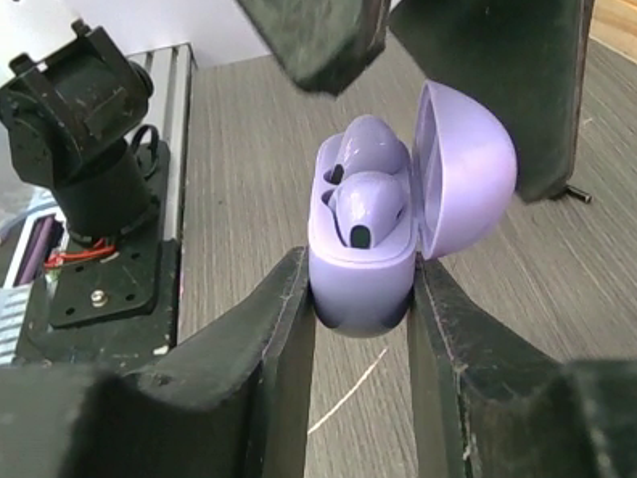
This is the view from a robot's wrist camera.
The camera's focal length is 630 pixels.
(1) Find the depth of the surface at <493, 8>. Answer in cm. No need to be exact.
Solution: 15 cm.
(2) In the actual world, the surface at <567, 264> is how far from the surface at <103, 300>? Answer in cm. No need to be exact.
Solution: 30 cm.
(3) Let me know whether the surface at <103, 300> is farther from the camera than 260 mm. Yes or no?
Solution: Yes.
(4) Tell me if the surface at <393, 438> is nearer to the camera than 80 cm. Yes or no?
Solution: Yes.
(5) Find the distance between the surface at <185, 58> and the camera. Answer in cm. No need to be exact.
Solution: 71 cm.
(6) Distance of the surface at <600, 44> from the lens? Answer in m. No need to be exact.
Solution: 0.57 m.
